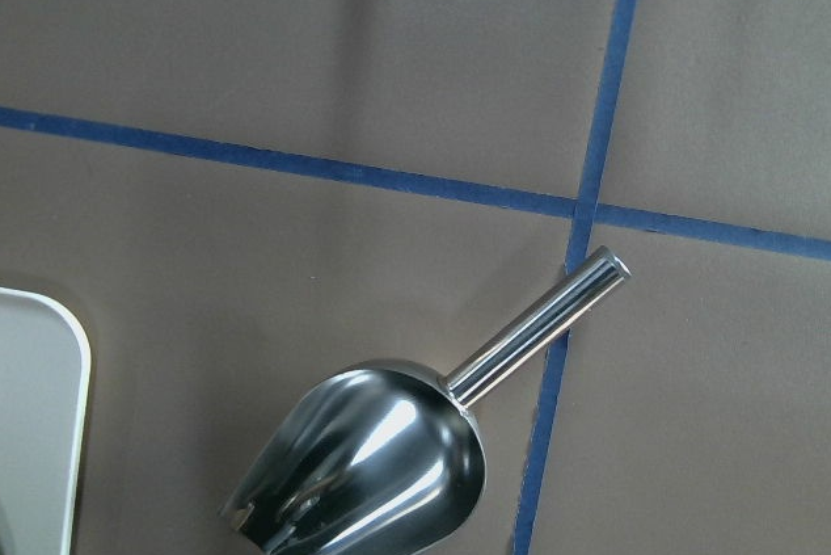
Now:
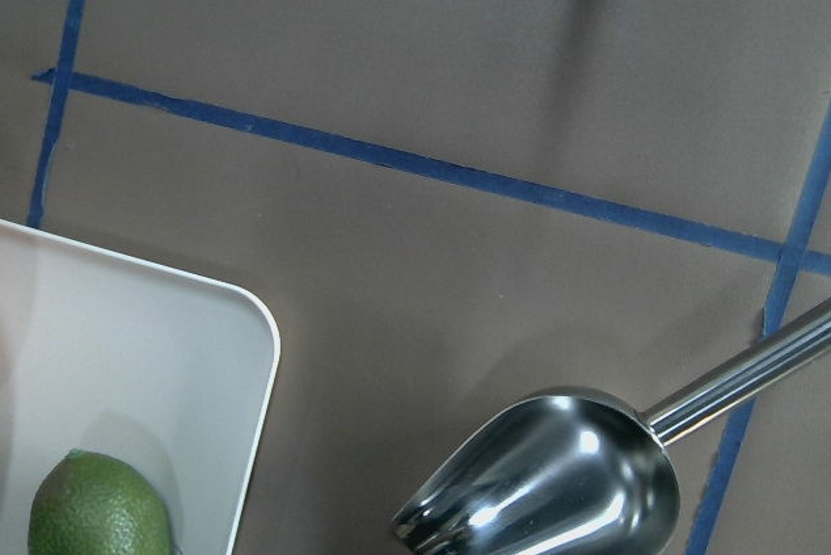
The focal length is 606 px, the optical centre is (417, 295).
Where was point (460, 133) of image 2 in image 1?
[253, 114]
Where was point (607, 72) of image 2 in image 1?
[391, 44]
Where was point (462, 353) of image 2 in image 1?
[282, 338]
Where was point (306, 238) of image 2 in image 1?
[106, 236]
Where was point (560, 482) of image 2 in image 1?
[379, 454]
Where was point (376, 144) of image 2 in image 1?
[168, 133]
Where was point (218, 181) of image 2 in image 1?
[5, 185]
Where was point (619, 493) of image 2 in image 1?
[440, 457]
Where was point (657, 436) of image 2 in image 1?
[457, 399]
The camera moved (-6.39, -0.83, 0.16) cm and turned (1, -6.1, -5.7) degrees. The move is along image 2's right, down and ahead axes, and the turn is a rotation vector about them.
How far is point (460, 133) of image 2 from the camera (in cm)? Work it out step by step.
Same point in image 1: (253, 114)
Lens distortion: small
Without the rotation = (253, 114) rotated by (-1, 6.1, 5.7) degrees = (339, 117)
Disparity in x = 339 − 460 = -121 px
Pixels from centre = 339 − 417 = -78 px
Depth = (focal length × move right − pixels from centre × move ahead) ÷ disparity = (606 × (-6.39) − (-78) × 0.16) ÷ (-121) = (-3872.34 − (-12.48)) ÷ (-121) = -3859.86 ÷ (-121) = 31.9 cm
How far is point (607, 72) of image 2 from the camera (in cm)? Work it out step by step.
Same point in image 1: (391, 44)
Lens distortion: small
Without the rotation = (391, 44) rotated by (-1, 6.1, 5.7) degrees = (480, 57)
Disparity in x = 480 − 607 = -127 px
Pixels from centre = 480 − 417 = 63 px
Depth = (focal length × move right − pixels from centre × move ahead) ÷ disparity = (606 × (-6.39) − 63 × 0.16) ÷ (-127) = (-3872.34 − 10.08) ÷ (-127) = -3882.42 ÷ (-127) = 30.6 cm
